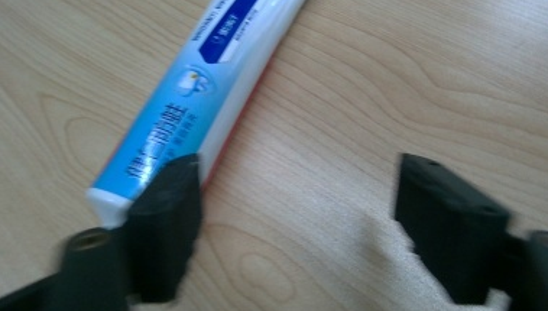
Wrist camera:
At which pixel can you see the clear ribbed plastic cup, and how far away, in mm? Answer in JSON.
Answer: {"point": null, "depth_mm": null}
Find a tube and give the pixel. Answer in JSON.
Answer: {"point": [204, 91]}
How far does the spot at column 330, row 236 sit from the spot at column 23, row 274? (in mm) Answer in JSON.
Answer: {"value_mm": 132}
